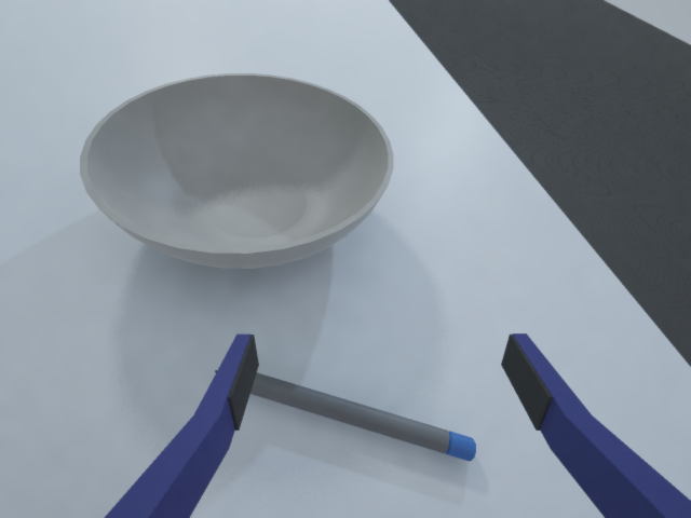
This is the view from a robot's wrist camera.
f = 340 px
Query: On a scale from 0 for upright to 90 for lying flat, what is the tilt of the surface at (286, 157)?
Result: roughly 59 degrees
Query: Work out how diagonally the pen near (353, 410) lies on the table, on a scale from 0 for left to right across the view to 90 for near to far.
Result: roughly 15 degrees
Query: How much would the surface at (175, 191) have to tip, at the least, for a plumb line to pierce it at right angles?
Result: roughly 32 degrees
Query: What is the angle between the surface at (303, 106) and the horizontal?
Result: roughly 64 degrees
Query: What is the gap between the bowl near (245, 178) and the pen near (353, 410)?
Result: roughly 4.6 centimeters
